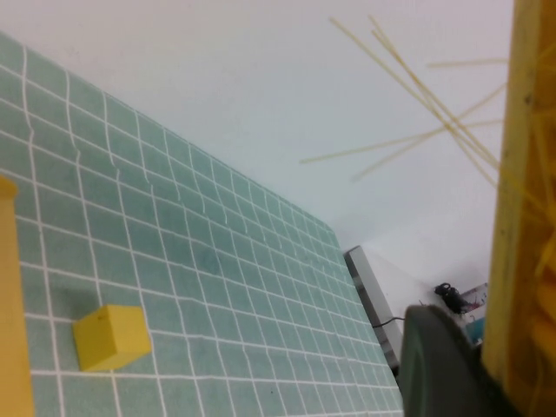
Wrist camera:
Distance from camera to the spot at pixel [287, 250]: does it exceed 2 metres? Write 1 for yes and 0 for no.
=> 0
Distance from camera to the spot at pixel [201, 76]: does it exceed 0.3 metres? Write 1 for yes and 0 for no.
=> 1
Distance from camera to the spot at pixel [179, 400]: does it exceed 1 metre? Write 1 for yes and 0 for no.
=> 0
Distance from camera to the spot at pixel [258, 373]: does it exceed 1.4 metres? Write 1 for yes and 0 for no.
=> 0
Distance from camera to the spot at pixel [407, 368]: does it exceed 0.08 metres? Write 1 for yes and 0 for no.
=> 1
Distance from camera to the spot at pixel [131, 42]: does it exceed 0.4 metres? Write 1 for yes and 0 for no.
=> 1
